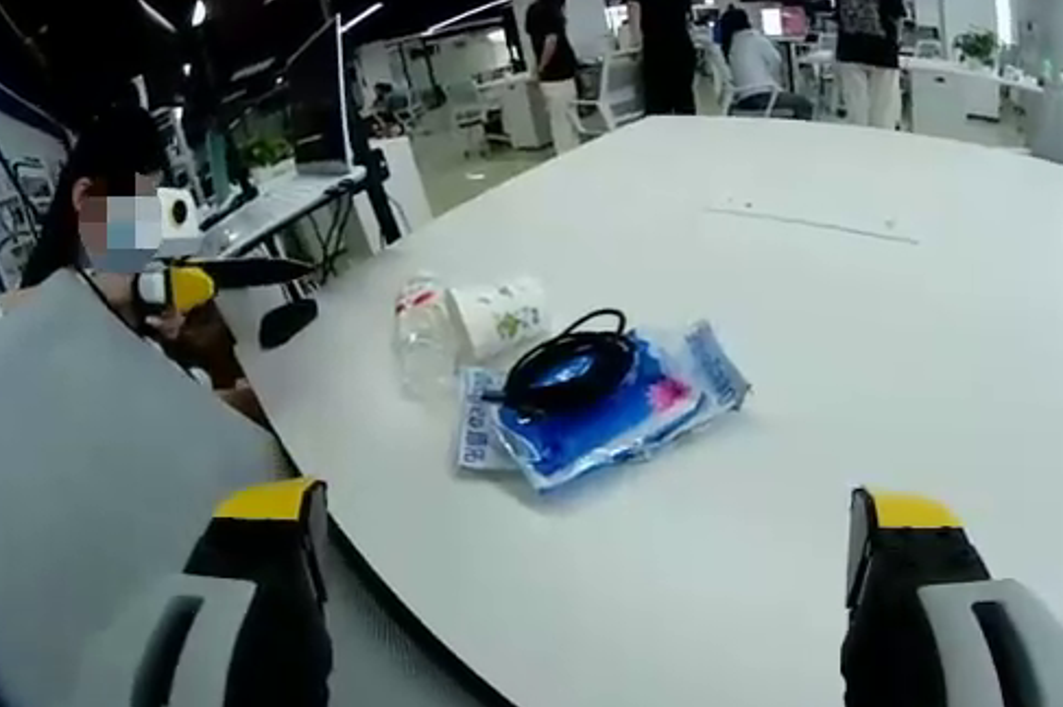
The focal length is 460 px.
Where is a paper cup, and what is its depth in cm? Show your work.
Pixel: (505, 315)
Edges: (456, 326), (546, 312)
Span in pixels = √((546 − 456)² + (326 − 312)²) = 91 px
Actual span ≈ 8.1 cm
Distance from the camera = focal length × actual span ÷ span in pixels = 460 × 8.1 ÷ 91 = 40.9 cm
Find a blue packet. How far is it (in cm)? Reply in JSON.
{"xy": [679, 385], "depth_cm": 32.2}
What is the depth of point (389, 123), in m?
5.08
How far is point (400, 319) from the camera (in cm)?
40.8
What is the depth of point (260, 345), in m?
0.51
